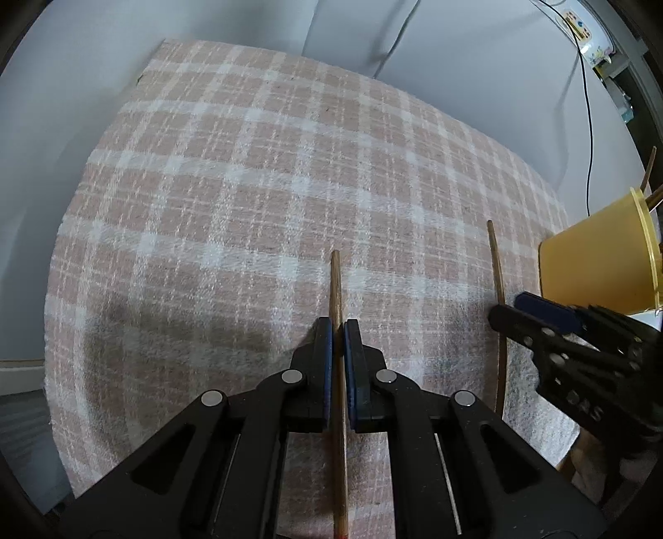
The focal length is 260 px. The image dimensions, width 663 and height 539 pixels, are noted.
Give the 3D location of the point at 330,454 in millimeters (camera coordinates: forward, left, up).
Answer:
(94, 1, -90)

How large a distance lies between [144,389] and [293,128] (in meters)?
0.155

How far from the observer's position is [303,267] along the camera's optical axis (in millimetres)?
114

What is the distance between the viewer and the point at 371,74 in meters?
0.326

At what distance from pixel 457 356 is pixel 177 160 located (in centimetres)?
18.8

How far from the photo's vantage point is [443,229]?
0.153m

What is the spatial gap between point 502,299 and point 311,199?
0.153 metres

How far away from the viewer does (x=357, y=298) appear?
11.9 centimetres

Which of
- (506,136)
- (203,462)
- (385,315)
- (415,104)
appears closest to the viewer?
(203,462)

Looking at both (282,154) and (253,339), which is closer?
(253,339)

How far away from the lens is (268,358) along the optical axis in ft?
0.319

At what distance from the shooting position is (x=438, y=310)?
0.439 feet

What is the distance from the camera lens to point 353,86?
6.62 inches

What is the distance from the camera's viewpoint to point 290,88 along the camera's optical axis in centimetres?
14.5

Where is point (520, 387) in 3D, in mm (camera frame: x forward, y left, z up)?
(144, -150, -101)

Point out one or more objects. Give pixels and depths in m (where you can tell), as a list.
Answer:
- pink plaid cloth (248, 166): 0.118 m
- thin wooden chopstick (336, 285): 0.117 m
- yellow cup (601, 265)

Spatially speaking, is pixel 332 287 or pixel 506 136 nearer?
pixel 332 287
